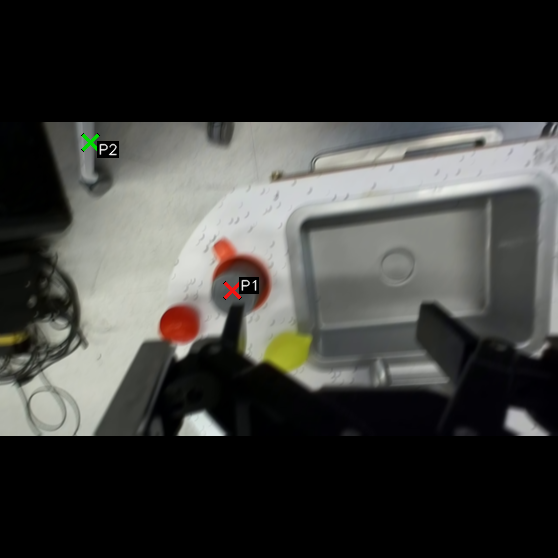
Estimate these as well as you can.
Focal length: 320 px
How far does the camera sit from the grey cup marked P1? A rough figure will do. 28 centimeters
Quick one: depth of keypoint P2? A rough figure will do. 76 centimeters
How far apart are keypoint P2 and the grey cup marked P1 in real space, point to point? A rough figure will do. 71 centimeters
